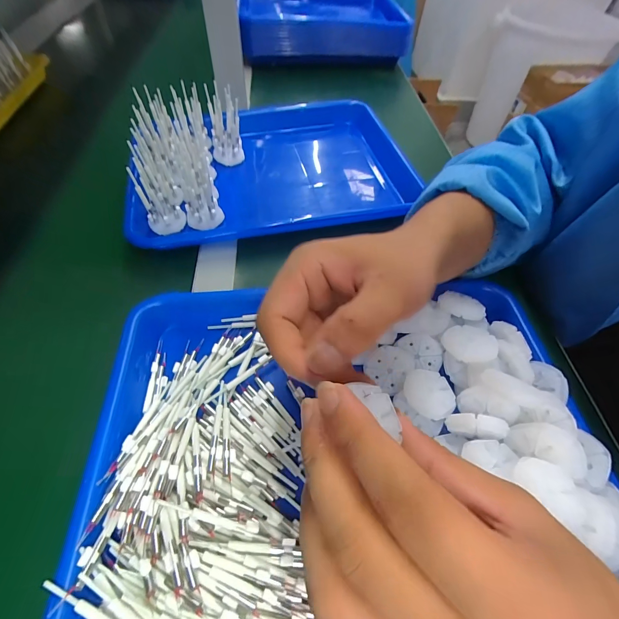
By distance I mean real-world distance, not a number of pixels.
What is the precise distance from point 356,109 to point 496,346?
414 millimetres

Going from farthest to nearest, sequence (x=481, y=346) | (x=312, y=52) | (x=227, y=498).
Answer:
(x=312, y=52) → (x=481, y=346) → (x=227, y=498)

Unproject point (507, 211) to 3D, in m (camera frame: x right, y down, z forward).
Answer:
(0.156, -0.078, 0.260)

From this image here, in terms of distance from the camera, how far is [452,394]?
0.243m

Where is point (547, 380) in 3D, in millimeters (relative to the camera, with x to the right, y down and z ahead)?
(176, 53, 243)

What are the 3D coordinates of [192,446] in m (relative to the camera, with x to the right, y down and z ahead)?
(-0.078, 0.091, 0.219)

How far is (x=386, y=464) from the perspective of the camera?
10.8 centimetres

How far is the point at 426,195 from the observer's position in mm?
283

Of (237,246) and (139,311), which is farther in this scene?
(237,246)

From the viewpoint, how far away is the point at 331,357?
15.8 centimetres

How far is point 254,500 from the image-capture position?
20.7 cm

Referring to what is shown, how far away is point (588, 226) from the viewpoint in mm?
253

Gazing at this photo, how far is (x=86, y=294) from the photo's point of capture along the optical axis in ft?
2.136

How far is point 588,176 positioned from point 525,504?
0.249 m

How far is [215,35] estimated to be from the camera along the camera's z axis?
0.654m

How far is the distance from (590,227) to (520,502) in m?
0.222

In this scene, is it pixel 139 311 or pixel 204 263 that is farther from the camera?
pixel 204 263

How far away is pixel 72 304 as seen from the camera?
2.110ft

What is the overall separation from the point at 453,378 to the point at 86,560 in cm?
25.6

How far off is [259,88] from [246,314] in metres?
0.615

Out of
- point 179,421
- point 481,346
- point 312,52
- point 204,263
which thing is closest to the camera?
point 179,421

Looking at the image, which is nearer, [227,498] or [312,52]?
[227,498]

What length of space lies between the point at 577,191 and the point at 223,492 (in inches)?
13.54
